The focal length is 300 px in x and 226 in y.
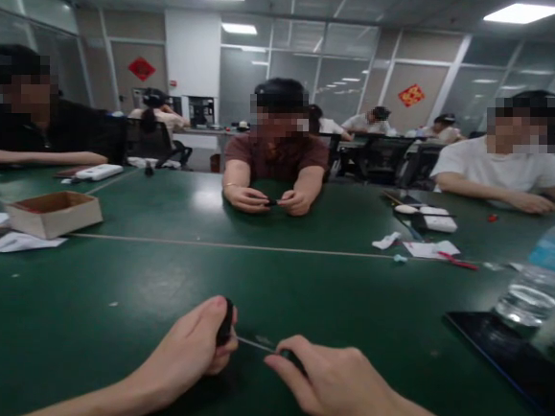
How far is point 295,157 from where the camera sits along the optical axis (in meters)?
1.117

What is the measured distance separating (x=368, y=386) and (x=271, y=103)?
1.023m

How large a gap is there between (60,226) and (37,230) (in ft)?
0.122

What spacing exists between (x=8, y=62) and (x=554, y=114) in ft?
6.797

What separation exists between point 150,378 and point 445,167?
140.8cm

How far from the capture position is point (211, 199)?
2.774ft

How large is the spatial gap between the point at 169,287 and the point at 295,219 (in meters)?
0.379

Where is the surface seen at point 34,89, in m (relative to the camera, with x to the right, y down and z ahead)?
(-0.933, -0.600, 1.144)

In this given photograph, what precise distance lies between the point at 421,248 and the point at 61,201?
785 mm

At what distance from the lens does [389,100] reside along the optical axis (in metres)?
5.691

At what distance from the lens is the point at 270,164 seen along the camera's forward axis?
3.831 feet

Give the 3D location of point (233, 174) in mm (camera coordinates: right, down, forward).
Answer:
(-142, -140, 949)

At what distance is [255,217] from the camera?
747 millimetres

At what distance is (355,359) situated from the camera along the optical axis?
26.7cm

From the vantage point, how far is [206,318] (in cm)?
28.0

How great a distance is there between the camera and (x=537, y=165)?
1272mm

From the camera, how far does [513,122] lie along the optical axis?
1174 mm

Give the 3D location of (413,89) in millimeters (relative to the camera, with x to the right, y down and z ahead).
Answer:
(2410, -2793, 5469)
